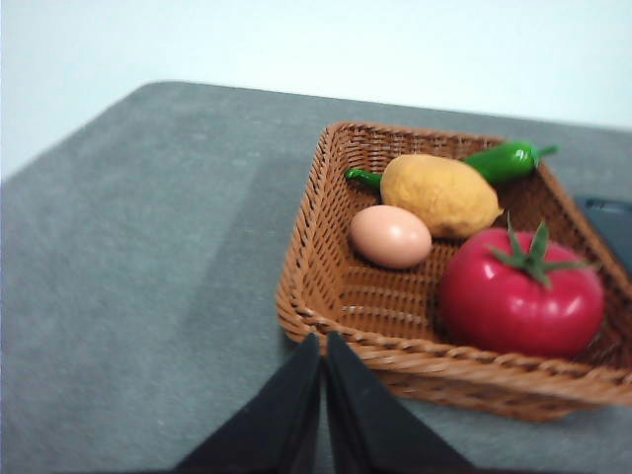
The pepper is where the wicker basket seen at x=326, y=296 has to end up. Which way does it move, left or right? Right.
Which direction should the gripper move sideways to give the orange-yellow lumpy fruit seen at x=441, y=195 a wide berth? Left.
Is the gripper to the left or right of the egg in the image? Left.
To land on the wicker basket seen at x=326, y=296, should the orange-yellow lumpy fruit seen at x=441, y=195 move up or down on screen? Down.
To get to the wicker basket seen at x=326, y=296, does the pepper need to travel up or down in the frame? Down.
